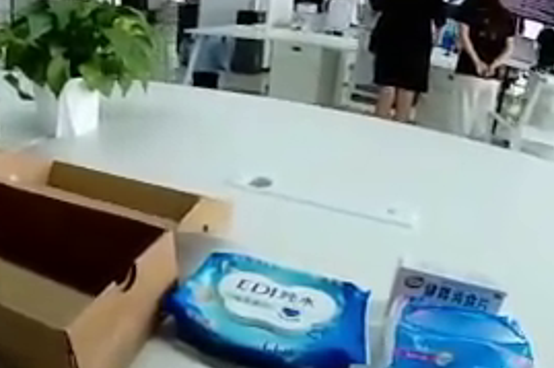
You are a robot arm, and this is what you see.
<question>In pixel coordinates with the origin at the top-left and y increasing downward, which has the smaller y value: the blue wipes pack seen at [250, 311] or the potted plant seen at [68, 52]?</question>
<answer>The potted plant.</answer>
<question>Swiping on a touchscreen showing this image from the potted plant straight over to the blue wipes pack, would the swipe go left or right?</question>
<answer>Right.</answer>
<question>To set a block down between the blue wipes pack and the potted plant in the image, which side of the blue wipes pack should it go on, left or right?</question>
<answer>Left.</answer>
